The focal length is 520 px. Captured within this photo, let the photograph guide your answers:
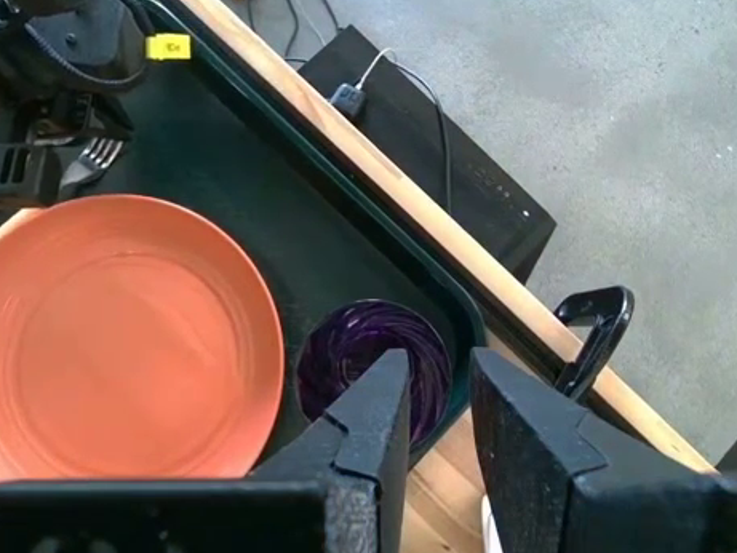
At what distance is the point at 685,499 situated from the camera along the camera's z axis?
3.9 cm

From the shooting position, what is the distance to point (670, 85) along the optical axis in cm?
132.2

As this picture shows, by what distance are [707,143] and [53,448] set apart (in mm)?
1516

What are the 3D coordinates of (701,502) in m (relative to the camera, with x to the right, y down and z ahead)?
(0.025, 0.017, 0.037)

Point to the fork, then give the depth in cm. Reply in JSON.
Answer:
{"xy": [101, 152], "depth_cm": 42.9}

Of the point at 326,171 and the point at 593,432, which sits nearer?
the point at 593,432

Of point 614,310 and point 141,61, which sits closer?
point 141,61

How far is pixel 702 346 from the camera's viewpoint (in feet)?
4.04

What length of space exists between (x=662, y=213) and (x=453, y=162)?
2.576 ft

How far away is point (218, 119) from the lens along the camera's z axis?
17.01 inches

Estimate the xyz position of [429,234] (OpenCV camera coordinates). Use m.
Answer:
(0.048, -0.033, 0.406)

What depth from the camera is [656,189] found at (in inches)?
50.62

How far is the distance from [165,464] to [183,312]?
11.5 centimetres

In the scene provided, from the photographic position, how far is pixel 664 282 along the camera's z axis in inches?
49.34

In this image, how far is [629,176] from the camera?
129.2cm

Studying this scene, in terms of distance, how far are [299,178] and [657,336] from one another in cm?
114.2

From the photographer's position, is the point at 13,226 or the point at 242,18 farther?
the point at 242,18

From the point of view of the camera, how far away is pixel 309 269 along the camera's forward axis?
0.42 metres
